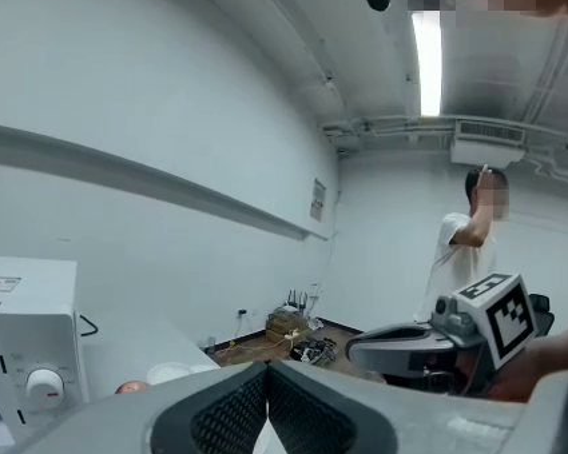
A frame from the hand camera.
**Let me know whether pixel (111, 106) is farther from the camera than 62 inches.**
no

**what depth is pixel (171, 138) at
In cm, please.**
about 115.6 centimetres

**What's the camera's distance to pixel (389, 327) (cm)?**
about 21.4 centimetres

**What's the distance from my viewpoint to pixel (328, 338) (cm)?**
about 240.5 centimetres

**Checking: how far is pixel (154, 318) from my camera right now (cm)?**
about 65.3 centimetres

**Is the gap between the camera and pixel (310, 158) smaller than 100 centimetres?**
no

